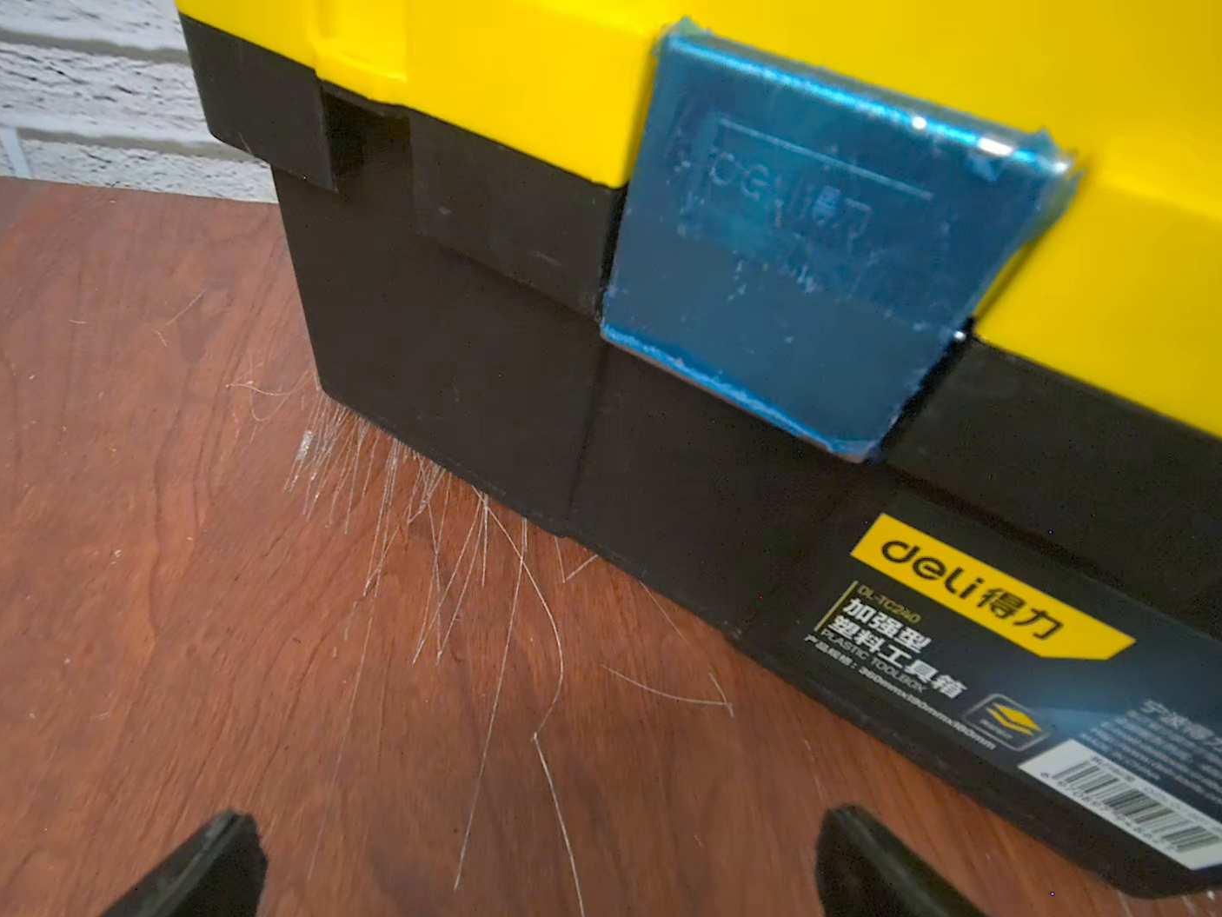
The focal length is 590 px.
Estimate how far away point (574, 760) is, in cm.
17.1
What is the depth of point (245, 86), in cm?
15.8
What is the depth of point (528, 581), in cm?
20.3
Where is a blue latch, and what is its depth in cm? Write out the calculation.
Position in the image: (832, 211)
Edges: (627, 196), (976, 304)
Apparent size = sqrt((976 - 627)**2 + (304 - 196)**2) = 365 px
Real size ~ 6.4 cm
Distance = focal length * real size / apparent size = 590 * 6.4 / 365 = 10.3 cm
